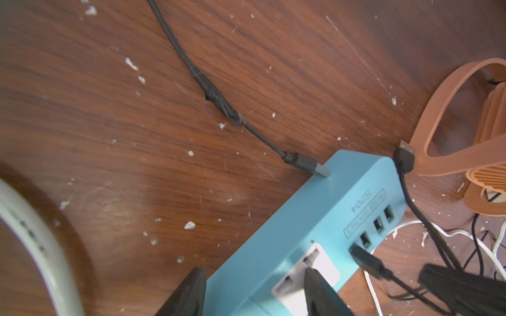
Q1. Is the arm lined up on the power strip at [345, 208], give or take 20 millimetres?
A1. no

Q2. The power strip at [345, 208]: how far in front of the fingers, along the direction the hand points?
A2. Something like 0.6 inches.

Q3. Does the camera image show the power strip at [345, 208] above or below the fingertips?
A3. The power strip at [345, 208] appears above the fingertips in the camera image.

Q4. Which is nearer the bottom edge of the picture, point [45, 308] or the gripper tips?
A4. Point [45, 308] is closer to the bottom edge than the gripper tips.

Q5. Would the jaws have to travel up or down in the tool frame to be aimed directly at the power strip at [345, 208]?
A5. Move up.

